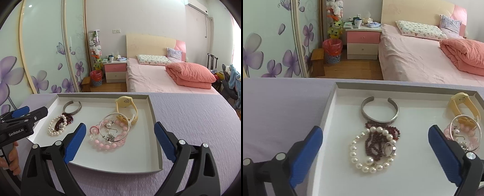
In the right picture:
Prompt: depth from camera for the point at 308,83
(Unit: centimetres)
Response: 30.6 centimetres.

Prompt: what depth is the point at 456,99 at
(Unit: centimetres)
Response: 23.7 centimetres.

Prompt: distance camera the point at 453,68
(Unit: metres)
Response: 1.017 metres.

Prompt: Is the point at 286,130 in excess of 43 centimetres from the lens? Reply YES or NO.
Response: NO.

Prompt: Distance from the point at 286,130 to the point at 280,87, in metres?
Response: 0.132 metres.

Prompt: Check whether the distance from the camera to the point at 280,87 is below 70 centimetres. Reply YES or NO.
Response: YES.

